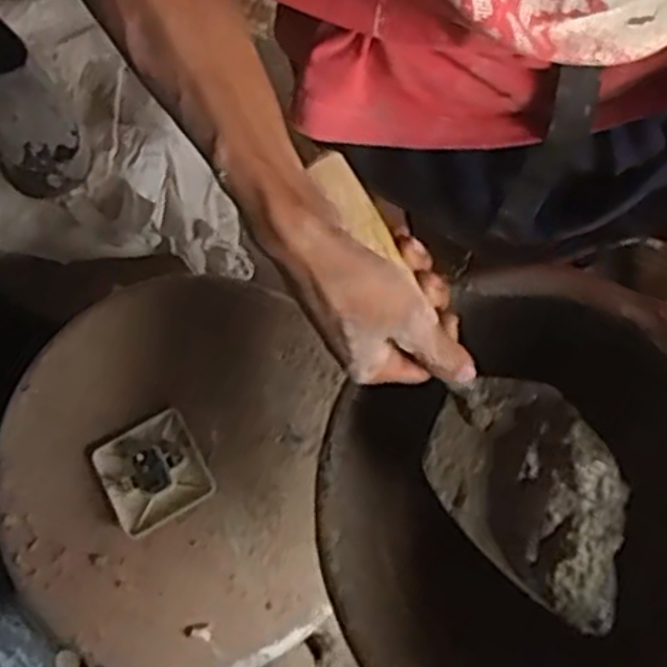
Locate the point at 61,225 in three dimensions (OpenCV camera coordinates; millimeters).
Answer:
(-315, -128, 1033)

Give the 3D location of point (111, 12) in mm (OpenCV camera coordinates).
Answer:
(-106, -154, 409)

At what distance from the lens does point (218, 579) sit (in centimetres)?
78.1

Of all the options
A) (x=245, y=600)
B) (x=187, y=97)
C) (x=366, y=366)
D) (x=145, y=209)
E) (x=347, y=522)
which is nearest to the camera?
(x=187, y=97)

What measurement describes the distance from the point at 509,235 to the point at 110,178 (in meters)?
0.56

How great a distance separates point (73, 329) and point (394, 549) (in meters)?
0.38

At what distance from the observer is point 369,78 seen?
477 mm

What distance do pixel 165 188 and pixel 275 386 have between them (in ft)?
1.20

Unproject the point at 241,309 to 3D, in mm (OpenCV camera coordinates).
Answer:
(-85, -25, 829)

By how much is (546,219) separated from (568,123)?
0.13 meters

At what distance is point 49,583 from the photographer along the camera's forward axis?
78.1 centimetres

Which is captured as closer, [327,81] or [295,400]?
[327,81]

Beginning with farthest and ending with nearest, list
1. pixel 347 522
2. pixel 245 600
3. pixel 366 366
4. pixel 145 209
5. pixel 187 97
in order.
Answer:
pixel 145 209 → pixel 245 600 → pixel 347 522 → pixel 366 366 → pixel 187 97

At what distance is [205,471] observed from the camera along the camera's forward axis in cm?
77.6

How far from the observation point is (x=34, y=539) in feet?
2.56

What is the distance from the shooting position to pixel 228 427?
2.631 ft

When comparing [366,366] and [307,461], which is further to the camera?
[307,461]

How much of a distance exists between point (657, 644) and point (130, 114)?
785 mm

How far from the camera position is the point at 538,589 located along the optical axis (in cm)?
50.2

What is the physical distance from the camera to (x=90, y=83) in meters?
1.09

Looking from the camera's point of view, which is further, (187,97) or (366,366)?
(366,366)

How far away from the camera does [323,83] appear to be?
47.6cm

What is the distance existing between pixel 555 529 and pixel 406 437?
0.14 metres
